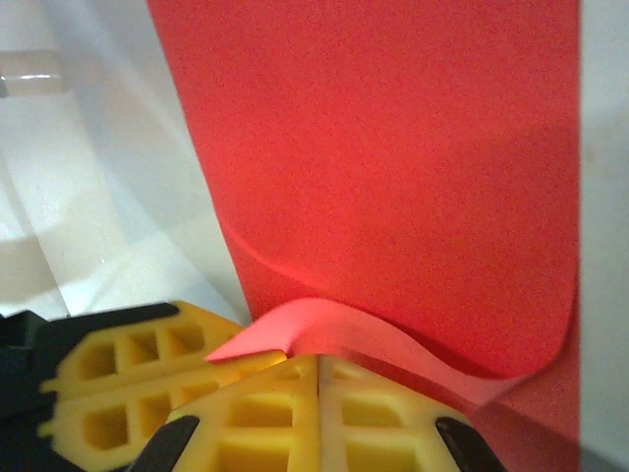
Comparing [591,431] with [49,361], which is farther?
[49,361]

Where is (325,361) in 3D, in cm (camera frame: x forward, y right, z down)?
(8.6, 0.3, 2.8)

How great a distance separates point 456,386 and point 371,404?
0.02 meters

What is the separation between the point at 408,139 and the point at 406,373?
0.05 meters

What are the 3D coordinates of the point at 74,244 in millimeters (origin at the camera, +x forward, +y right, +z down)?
(356, -221, 8)

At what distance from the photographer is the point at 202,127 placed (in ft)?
0.38

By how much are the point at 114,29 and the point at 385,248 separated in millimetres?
129

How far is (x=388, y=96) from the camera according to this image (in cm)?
6.9

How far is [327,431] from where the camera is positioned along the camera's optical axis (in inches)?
2.36

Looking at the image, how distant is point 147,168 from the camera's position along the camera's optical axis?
16.1 centimetres

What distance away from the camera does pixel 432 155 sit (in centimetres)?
6.6

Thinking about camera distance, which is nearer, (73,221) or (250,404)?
(250,404)

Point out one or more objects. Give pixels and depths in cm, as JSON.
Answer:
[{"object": "paper", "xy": [394, 147], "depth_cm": 7.1}]

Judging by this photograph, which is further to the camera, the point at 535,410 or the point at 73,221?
the point at 73,221

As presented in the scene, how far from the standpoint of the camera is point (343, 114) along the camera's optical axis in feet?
0.25

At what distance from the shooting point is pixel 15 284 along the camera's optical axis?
1.909 feet

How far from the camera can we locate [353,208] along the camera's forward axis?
8.4cm

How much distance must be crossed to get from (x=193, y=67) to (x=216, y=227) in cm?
5.2
